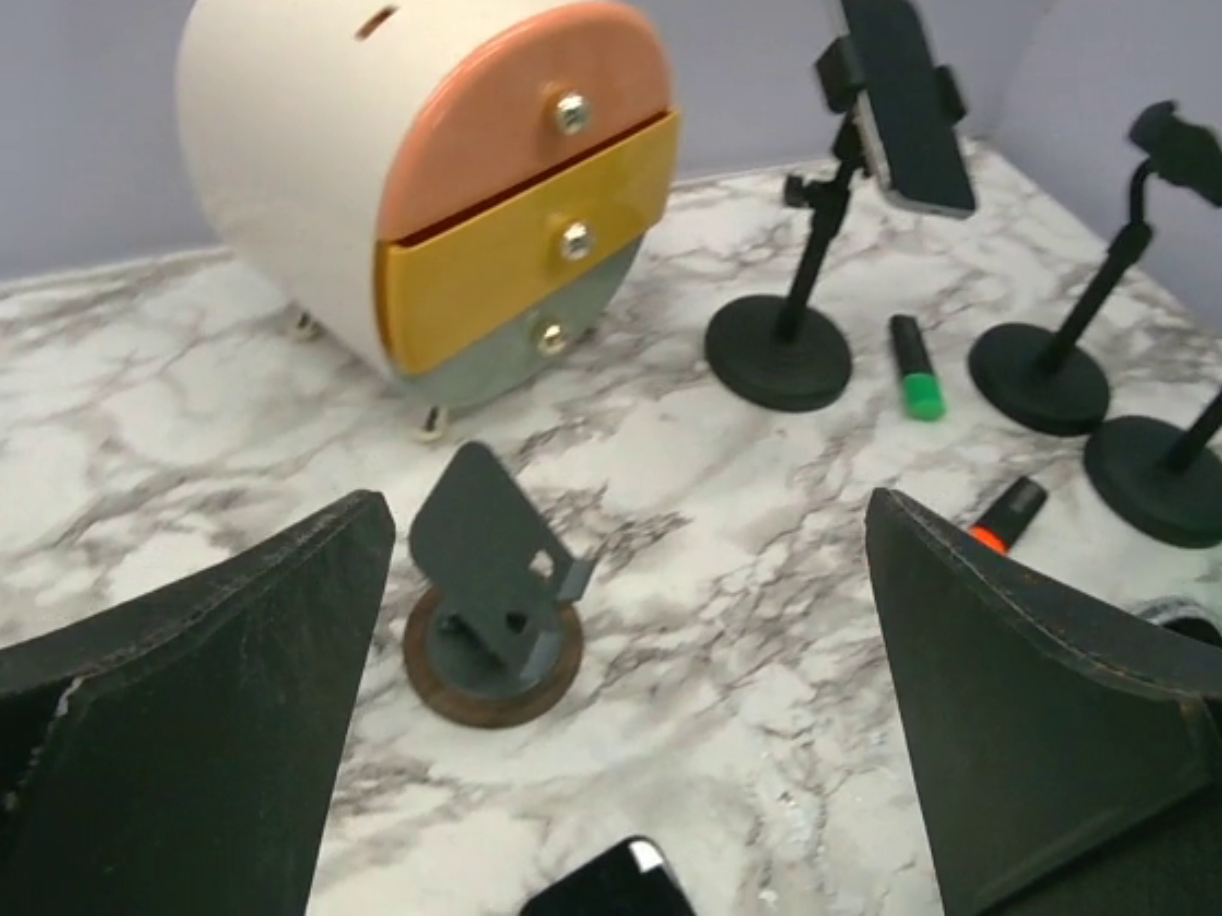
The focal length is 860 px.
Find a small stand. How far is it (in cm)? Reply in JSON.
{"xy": [1032, 370], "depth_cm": 66.0}
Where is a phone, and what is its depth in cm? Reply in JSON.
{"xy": [906, 127], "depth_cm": 45.3}
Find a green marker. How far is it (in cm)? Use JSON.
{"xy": [919, 385], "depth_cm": 62.9}
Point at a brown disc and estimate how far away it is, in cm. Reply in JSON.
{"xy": [468, 709], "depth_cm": 42.5}
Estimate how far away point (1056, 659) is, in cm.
7.9
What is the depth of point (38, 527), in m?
0.457
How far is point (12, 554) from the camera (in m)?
0.444
